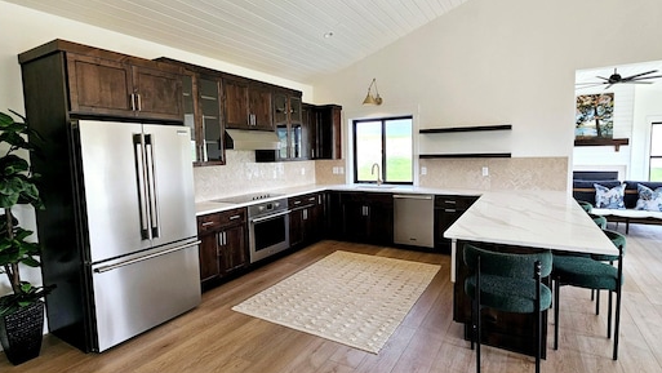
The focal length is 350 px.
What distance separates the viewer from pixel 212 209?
363 centimetres

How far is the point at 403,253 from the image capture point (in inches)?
192

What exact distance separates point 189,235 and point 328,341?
5.03 ft

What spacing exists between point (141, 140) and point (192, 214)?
80cm

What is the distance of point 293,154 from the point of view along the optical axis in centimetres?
527

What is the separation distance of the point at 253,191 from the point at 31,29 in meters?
2.87

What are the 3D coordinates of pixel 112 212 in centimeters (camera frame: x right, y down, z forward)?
(-160, 19, 260)

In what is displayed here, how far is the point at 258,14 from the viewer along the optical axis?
3748mm

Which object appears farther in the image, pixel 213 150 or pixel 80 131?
pixel 213 150

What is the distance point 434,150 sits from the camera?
525 cm

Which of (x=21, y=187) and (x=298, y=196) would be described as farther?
(x=298, y=196)

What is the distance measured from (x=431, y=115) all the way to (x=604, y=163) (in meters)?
5.86

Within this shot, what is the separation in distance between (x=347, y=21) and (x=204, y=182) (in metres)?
2.67

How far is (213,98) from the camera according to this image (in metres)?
3.96

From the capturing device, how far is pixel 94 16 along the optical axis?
312 centimetres

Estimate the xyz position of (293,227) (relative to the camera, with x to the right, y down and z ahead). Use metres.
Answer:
(-0.52, 0.57, 4.88)

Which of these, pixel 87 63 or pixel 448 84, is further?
pixel 448 84

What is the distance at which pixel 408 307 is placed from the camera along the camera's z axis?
316 cm

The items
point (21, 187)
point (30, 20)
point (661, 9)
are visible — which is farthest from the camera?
point (661, 9)

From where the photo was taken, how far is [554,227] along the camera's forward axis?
7.90 feet

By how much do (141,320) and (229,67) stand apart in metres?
3.26

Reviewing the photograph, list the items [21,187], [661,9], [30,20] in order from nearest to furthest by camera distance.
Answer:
1. [21,187]
2. [30,20]
3. [661,9]

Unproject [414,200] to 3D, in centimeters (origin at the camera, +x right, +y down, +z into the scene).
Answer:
(117, 20, 488)
